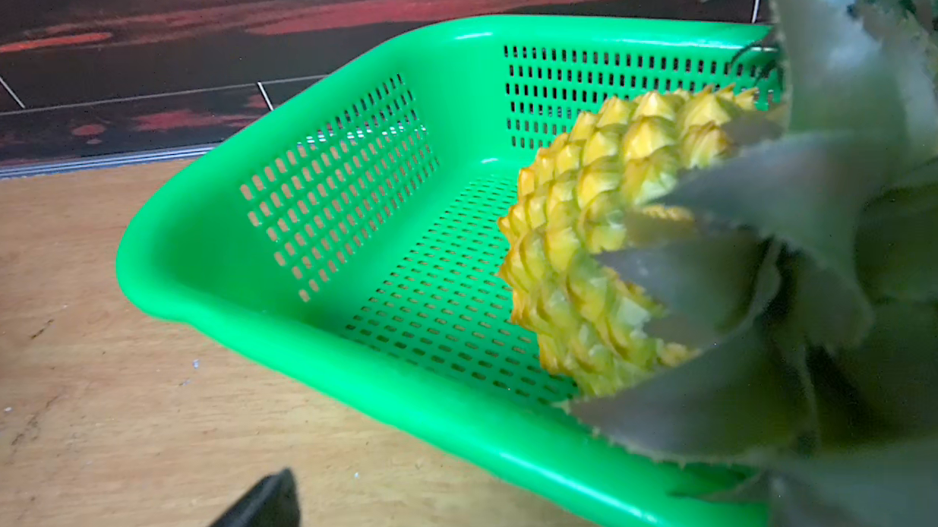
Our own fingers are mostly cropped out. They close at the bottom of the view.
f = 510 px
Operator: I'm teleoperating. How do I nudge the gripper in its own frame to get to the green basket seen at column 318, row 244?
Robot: 0.123 metres to the left, 0.055 metres down, 0.181 metres forward
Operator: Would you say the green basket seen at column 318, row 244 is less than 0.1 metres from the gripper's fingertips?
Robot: no
